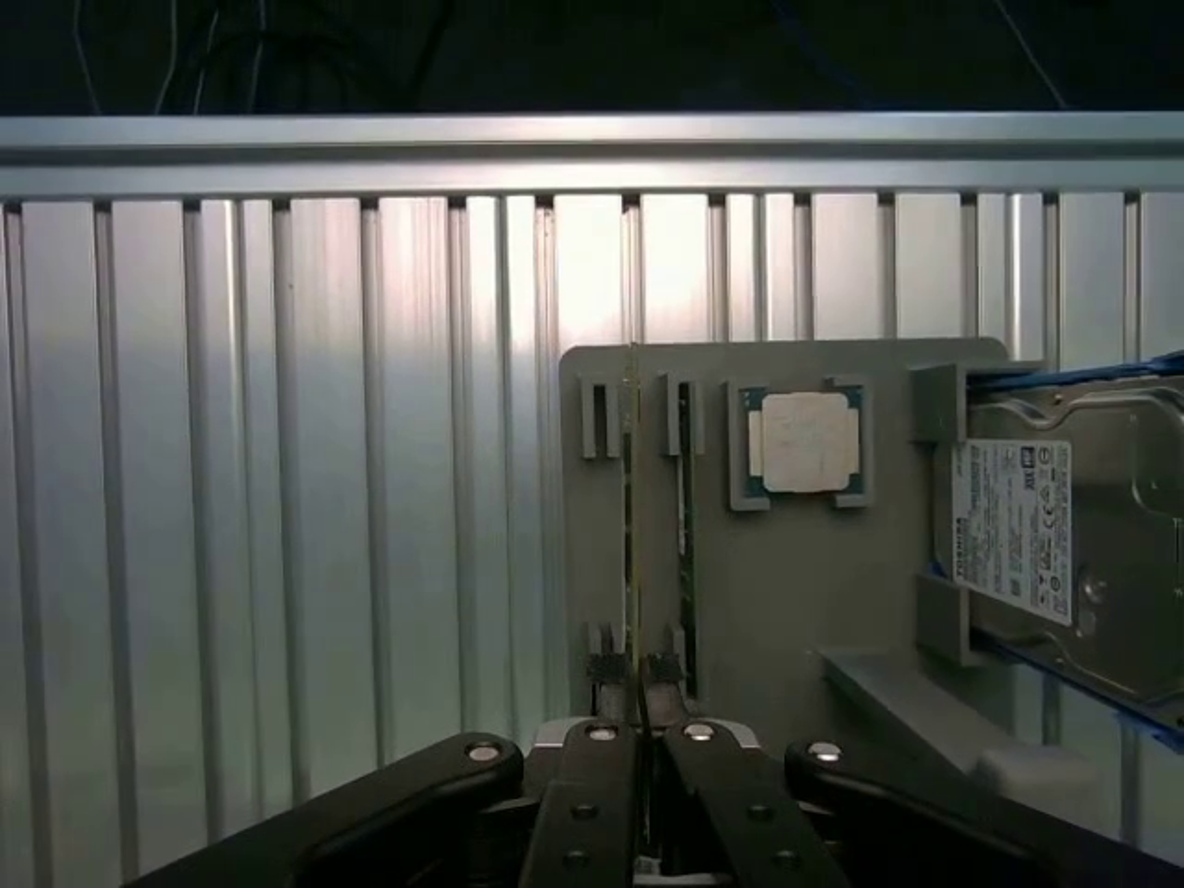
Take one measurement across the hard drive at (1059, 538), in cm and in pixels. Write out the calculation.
Physical size ≈ 10.4 cm
Edge pixels: (1059, 376), (1059, 676)
Size in pixels = 676 - 376 = 300 px
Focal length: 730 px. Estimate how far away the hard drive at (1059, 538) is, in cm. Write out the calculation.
Depth = focal length · physical size / size in pixels = 730 · 10.4 / 300 = 25.3 cm
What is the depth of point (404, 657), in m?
0.335
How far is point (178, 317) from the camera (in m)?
0.330
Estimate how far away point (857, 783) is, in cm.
9.3
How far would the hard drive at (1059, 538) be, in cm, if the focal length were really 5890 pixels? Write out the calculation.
Depth = focal length · physical size / size in pixels = 5890 · 10.4 / 300 = 204.2 cm
